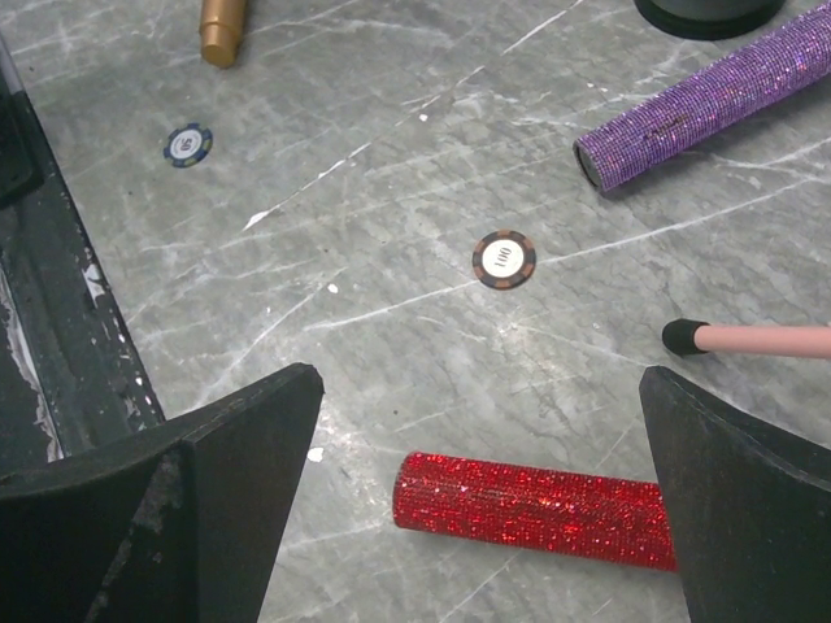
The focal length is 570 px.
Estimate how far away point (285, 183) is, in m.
0.410
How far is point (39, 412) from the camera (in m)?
0.369
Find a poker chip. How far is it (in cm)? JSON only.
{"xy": [504, 256], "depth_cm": 35.6}
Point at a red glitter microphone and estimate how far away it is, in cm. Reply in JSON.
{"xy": [584, 515], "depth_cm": 26.1}
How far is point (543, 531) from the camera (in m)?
0.265
